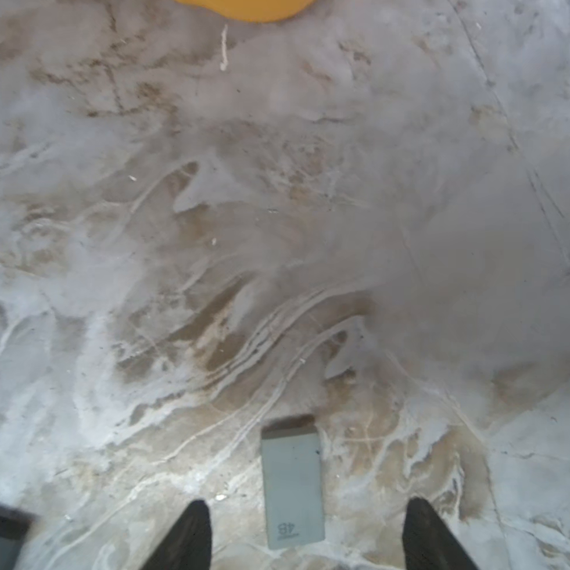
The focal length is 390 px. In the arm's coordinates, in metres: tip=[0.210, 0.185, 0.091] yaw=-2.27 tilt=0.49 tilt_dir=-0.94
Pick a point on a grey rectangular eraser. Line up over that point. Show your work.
Grey rectangular eraser: at (289, 447)
Going straight down, the gripper lands at: (290, 426)
Error right in the image ≈ -0.001 m
Error up in the image ≈ -0.008 m
Image right, in the arm's axes = (cos(yaw), sin(yaw)) = (cos(-2.27), sin(-2.27)) = (-0.644, -0.765)
Image up, in the arm's axes = (-sin(yaw), cos(yaw)) = (0.765, -0.644)
Move = error right * image right + error up * image up = -0.001 * (-0.644, -0.765) + (-0.008) * (0.765, -0.644) = (-0.005, 0.006) m
Goal = tip + move = (0.210, 0.185) + (-0.005, 0.006) = (0.205, 0.191) m
Length of the move = sqrt((-0.005)^2 + 0.006^2) = 0.008 m
Lined up before the move (within 0.02 m)? 0.008 < 0.02, so yes
